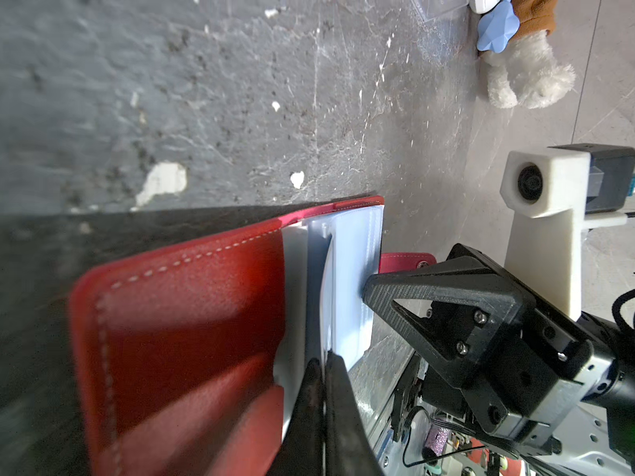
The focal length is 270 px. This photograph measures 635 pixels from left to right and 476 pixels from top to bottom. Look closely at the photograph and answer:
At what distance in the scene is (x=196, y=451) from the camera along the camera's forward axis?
3.14 inches

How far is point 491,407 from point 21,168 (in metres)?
0.200

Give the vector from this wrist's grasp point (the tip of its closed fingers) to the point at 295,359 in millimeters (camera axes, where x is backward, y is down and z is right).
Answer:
(-17, 1, -11)

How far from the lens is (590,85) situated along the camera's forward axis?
0.479 m

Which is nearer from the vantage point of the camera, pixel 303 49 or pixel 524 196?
pixel 303 49

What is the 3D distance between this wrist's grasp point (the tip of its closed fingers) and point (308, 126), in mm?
91

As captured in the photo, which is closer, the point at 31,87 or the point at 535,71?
the point at 31,87

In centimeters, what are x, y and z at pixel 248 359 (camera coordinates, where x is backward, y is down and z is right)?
(-9.3, 3.8, -2.3)

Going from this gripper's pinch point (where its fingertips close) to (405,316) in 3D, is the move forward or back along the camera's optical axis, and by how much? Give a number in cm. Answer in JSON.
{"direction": "forward", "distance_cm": 6.8}

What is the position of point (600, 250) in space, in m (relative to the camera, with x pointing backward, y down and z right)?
(-0.494, 0.023, 0.546)

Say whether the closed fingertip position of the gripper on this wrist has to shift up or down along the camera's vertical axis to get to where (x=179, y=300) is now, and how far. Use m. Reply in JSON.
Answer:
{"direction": "up", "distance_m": 0.032}

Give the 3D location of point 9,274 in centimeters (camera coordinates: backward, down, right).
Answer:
(-4.9, 0.6, -5.4)

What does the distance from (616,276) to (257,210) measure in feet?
2.329

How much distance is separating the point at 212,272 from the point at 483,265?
163mm

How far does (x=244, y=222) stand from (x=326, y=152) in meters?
0.054

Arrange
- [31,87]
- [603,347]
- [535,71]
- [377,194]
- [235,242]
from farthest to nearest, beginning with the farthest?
[535,71], [377,194], [603,347], [235,242], [31,87]

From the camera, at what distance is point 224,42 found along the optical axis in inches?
2.85

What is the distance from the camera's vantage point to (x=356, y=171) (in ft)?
0.492

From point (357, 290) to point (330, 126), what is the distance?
0.087 m

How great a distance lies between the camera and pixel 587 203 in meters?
0.129

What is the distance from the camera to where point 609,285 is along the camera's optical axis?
49.3cm

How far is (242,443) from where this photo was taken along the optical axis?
97 mm

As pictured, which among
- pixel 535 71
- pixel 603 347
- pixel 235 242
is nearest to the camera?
pixel 235 242

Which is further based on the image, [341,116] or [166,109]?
[341,116]

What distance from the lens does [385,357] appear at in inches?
10.36

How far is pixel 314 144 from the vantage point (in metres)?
0.114

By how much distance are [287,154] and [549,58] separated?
51.5 cm
